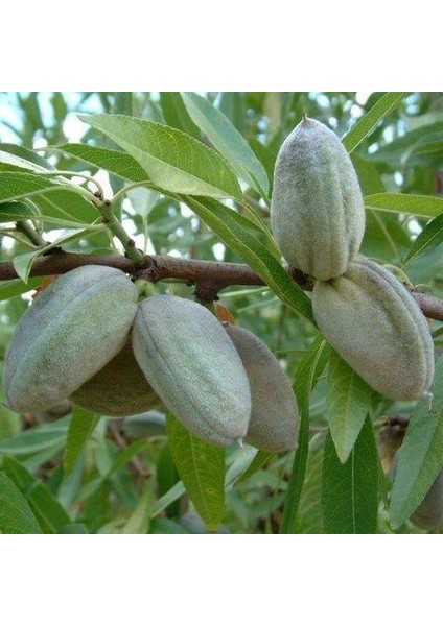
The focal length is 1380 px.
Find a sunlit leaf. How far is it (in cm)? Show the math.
Position in the image: (169, 155)
Opposite edges: (79, 116), (240, 193)
Size in the image = √((240 - 79)² + (193 - 116)²) = 178 px
Actual size ≈ 4.3 cm
Depth = focal length · actual size / size in the image = 1380 · 4.3 / 178 = 33.3 cm
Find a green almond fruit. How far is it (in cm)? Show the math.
Position in the image: (317, 202)
Opposite edges: (306, 117), (325, 280)
Size in the image = √((325 - 306)² + (280 - 117)²) = 164 px
Actual size ≈ 3.9 cm
Depth = focal length · actual size / size in the image = 1380 · 3.9 / 164 = 32.8 cm
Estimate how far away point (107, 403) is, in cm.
34.6
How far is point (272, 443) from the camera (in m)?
0.344
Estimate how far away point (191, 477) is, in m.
0.419
